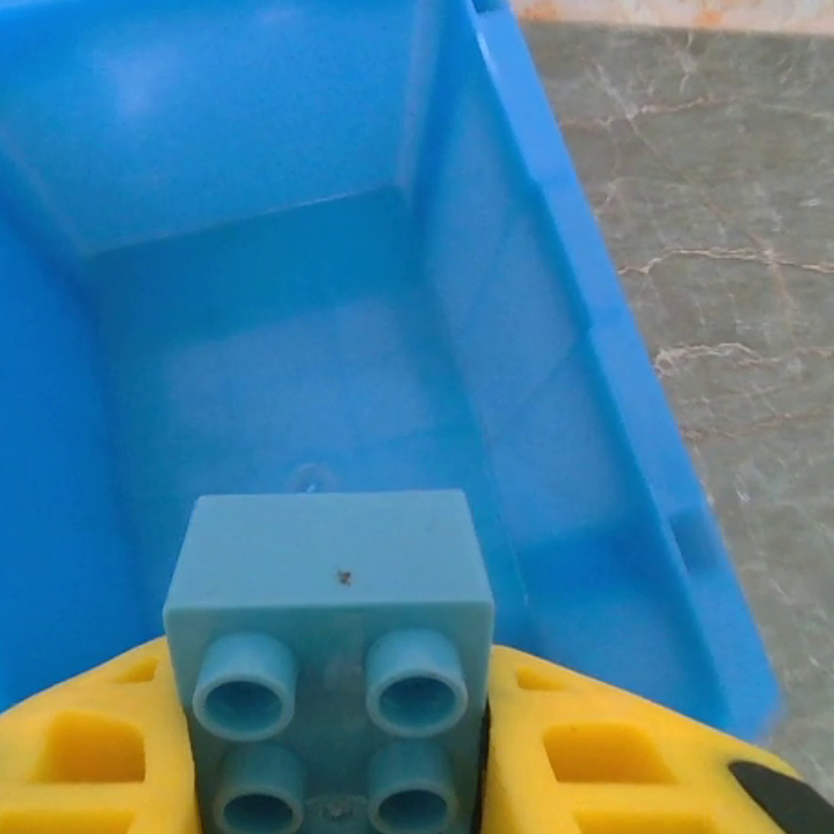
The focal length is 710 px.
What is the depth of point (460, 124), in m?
0.20
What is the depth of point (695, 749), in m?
0.06
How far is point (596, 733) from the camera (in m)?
0.07
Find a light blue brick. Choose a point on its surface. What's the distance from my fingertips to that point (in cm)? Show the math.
Where the fingertips would meet: pixel (353, 680), depth: about 9.3 cm
Light blue brick: pixel (329, 618), depth: about 6.5 cm
Forward = object depth - fingertip depth = 6.5 - 9.3 = -2.8 cm
Right of the fingertips: about -0.2 cm
Down from the fingertips: about -1.6 cm
Distance = sqrt(forward^2 + right^2 + down^2) = sqrt((-2.8)^2 + (-0.2)^2 + (-1.6)^2) = 3.2 cm
